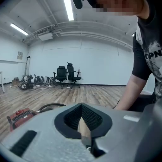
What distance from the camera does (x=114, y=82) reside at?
2.704m

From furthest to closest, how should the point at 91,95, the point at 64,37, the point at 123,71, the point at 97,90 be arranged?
the point at 123,71
the point at 64,37
the point at 97,90
the point at 91,95

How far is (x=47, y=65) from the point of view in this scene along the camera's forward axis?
2.518 m

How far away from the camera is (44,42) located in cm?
228.4

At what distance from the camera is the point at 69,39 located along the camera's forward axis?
233.2 cm

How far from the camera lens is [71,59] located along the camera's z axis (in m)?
2.514

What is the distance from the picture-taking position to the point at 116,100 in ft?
3.554

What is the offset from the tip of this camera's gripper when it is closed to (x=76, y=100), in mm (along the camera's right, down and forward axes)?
(-120, 431, 1038)

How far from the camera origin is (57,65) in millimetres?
2538

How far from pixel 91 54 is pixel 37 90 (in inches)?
121.70

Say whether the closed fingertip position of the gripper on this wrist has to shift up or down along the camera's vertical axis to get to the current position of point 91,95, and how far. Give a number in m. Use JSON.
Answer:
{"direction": "down", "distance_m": 0.406}

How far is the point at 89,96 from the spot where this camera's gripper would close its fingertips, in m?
1.341

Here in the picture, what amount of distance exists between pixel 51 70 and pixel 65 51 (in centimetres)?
143.2

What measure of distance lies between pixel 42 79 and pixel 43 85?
575mm

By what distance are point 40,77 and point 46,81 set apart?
1.926ft

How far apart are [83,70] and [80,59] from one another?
0.713m

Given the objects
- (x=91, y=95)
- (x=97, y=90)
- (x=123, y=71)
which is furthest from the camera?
(x=123, y=71)

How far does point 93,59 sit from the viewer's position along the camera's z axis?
99.32 inches

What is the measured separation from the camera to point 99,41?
235.8 cm

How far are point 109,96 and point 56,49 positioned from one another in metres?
3.550

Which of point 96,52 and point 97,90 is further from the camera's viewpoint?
point 96,52

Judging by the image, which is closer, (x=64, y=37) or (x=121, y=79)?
(x=64, y=37)

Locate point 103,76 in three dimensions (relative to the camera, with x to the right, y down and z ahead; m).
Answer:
(1.355, -0.249, 2.662)

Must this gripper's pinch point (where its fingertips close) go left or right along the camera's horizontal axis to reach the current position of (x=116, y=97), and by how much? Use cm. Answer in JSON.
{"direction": "right", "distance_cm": 110.1}

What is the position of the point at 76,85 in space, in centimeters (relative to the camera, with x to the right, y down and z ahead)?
(-22.6, 26.2, 252.1)

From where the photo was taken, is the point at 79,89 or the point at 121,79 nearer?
the point at 79,89

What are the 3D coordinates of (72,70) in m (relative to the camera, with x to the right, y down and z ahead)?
(-0.415, -0.531, 2.402)
